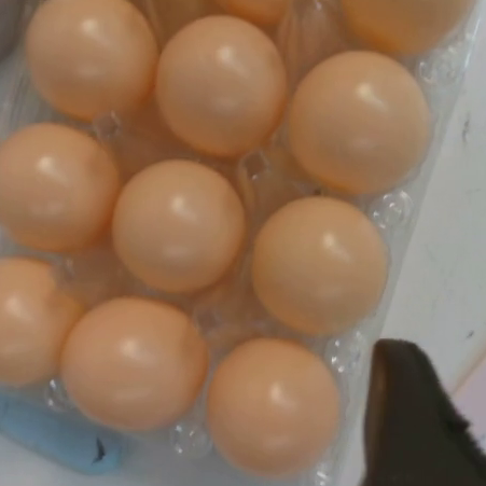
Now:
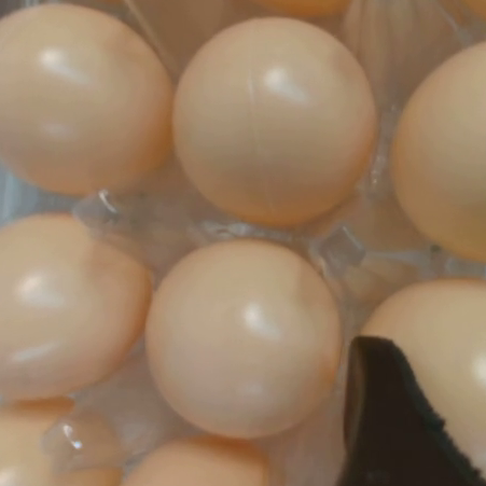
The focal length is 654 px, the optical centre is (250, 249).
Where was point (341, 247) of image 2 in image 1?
[255, 178]
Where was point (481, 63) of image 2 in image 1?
[348, 67]
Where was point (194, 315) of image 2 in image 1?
[158, 203]
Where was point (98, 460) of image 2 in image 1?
[77, 303]
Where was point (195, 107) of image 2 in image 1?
[171, 70]
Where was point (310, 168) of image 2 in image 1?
[241, 119]
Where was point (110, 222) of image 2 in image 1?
[101, 142]
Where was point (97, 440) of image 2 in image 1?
[77, 290]
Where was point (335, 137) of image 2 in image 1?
[259, 101]
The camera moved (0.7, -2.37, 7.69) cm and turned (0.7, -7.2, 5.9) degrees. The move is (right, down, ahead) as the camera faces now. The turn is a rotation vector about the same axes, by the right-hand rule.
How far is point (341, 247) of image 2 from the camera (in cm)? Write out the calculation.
Match in image 1: (255, 178)
Lens distortion: small
With the camera's turn undone = (255, 178) rotated by (-0.7, 7.2, -5.9) degrees = (330, 181)
Parallax in y = 181 - 247 = -66 px
Pixels from centre = 181 - 249 = -68 px
Depth = (focal length * move down - pixels from centre * move ahead) / parallax = (654 * (-2.37) - (-68) * 7.69) / (-66) = (-1549.98 - (-522.92)) / (-66) = -1027.06 / (-66) = 15.6 cm
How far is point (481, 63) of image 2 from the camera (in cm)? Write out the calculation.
Match in image 1: (348, 67)
Lens distortion: small
With the camera's turn undone = (348, 67) rotated by (-0.7, 7.2, -5.9) degrees = (414, 57)
Parallax in x = 414 - 481 = -67 px
Pixels from centre = 414 - 250 = 164 px
Depth = (focal length * move right - pixels from centre * move ahead) / parallax = (654 * 0.7 - 164 * 7.69) / (-67) = (457.8 - 1261.16) / (-67) = -803.36 / (-67) = 12.0 cm
